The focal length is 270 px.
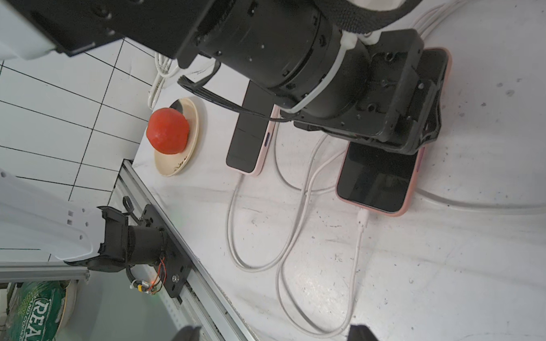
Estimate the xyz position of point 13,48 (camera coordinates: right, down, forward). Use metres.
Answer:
(-0.121, -0.053, 0.131)

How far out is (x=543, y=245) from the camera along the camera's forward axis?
19.4cm

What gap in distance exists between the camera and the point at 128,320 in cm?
53.9

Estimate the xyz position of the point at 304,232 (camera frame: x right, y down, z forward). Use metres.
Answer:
(0.038, 0.071, 0.326)

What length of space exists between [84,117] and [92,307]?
0.42 meters

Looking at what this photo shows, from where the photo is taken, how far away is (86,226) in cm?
37.0

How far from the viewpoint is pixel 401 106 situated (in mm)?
174

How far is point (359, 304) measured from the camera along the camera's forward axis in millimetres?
268

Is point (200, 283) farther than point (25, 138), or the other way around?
point (25, 138)

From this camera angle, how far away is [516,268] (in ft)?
0.66

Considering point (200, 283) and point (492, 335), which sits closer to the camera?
point (492, 335)

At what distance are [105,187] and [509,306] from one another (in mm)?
799

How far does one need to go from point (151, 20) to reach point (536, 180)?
271 millimetres

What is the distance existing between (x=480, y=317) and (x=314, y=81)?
212 mm

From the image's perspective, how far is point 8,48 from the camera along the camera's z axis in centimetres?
13.1

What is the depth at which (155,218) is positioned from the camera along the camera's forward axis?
0.53 metres

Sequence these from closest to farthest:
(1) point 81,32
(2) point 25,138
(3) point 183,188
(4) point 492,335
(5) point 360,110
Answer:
(1) point 81,32 → (5) point 360,110 → (4) point 492,335 → (3) point 183,188 → (2) point 25,138

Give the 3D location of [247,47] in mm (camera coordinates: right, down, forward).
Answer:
(-13, -56, 137)

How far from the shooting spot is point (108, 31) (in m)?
0.12

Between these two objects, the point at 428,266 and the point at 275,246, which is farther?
the point at 275,246

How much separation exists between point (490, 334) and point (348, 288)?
116mm

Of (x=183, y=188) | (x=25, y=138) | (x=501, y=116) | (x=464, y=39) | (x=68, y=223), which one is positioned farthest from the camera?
(x=25, y=138)

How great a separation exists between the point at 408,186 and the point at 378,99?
100 millimetres
